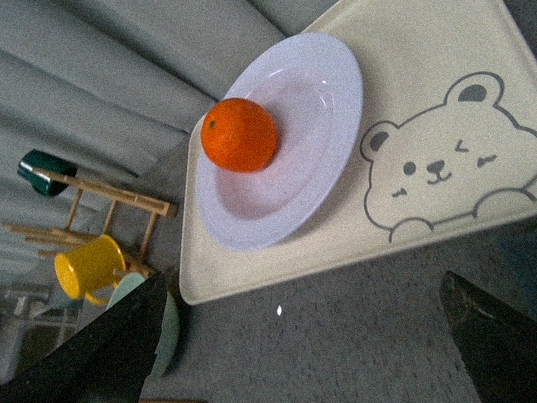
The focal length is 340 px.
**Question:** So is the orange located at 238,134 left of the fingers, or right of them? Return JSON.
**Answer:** {"result": "left"}

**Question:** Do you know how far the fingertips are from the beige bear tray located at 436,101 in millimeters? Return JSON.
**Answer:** {"result_mm": 203}

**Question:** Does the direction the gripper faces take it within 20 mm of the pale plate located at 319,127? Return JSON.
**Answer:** {"result": false}

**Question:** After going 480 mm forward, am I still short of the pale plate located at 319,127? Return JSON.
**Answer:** {"result": false}

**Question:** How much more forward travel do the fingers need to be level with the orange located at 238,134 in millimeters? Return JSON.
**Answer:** {"result_mm": 230}

